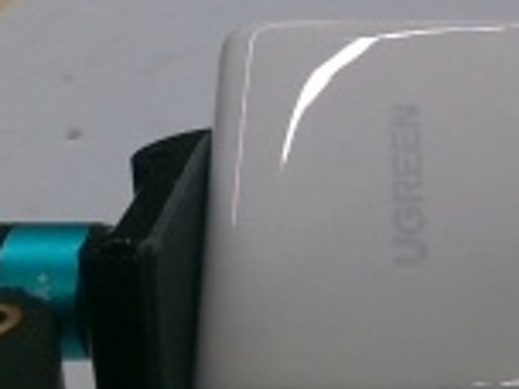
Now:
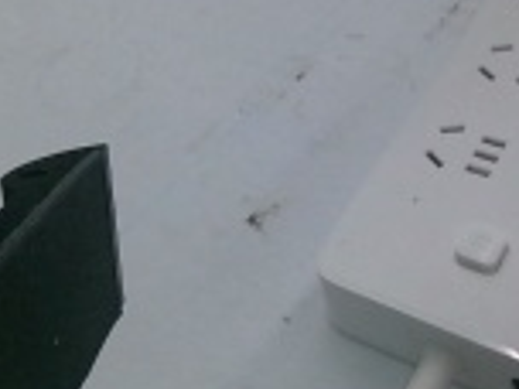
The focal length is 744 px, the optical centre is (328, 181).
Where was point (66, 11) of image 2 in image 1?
[163, 6]
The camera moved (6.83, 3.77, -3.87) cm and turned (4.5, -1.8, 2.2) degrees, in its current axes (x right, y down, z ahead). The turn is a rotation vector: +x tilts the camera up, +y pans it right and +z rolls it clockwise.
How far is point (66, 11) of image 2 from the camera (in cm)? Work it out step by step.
Match in image 1: (163, 6)
Lens distortion: small
Corrected for the turn = (163, 6) rotated by (-4.5, 1.8, -2.2) degrees = (184, 73)
Parallax in x = 184 - 66 = 118 px
Pixels from centre = 184 - 328 = -144 px
Depth = (focal length × move right - pixels from centre × move ahead) / parallax = (744 × 6.83 - (-144) × (-3.87)) / 118 = (5081.52 - 557.28) / 118 = 4524.24 / 118 = 38.3 cm
